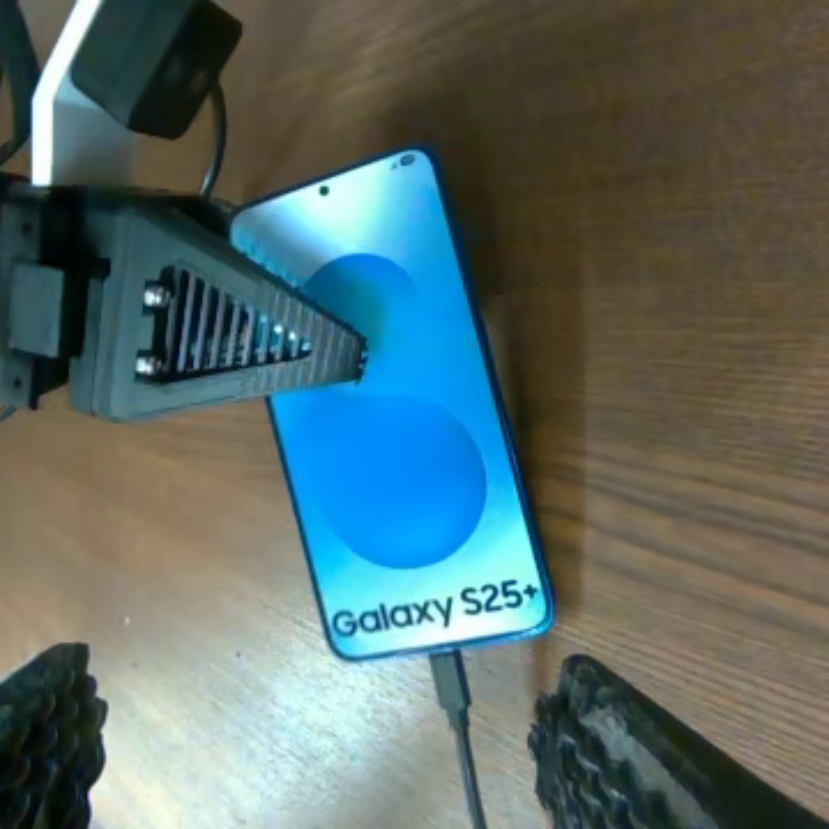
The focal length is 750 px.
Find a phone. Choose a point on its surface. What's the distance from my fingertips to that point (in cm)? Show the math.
Where the fingertips would meet: pixel (325, 686), depth ≈ 9.5 cm
Phone: pixel (392, 438), depth ≈ 23.9 cm
Forward = object depth − fingertip depth = 23.9 − 9.5 = 14.4 cm
Right of the fingertips ≈ 2.1 cm
Down from the fingertips ≈ -2.6 cm
Distance = √(forward² + right² + down²) = √(14.4² + 2.1² + (-2.6)²) = 14.8 cm
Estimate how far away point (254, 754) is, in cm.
37.5
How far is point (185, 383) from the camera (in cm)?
22.6
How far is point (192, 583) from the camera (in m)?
0.426
